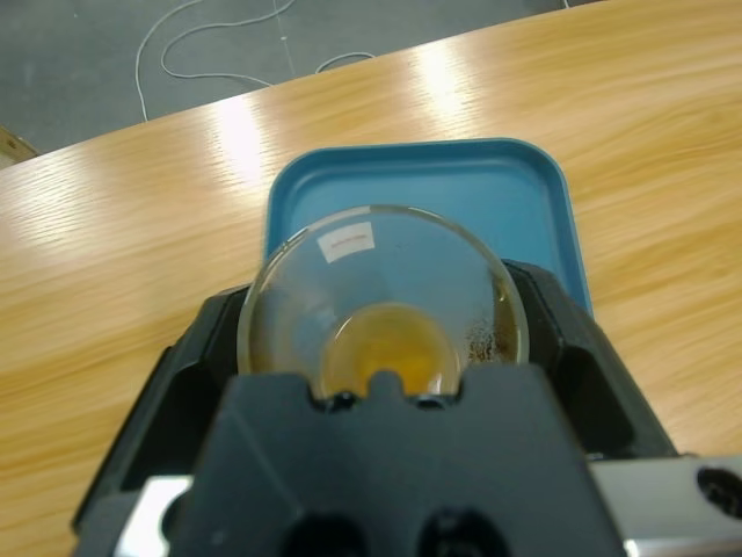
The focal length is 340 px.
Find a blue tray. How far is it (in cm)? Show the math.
Position in the image: (501, 188)
Endpoints: (276, 177), (574, 229)
Size in the image = √((574 - 276)² + (229 - 177)²) = 303 px
Actual size ≈ 17.3 cm
Distance from the camera = focal length · actual size / size in the image = 340 · 17.3 / 303 = 19.4 cm
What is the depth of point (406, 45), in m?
1.220
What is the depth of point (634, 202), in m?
0.200
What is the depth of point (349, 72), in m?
0.240
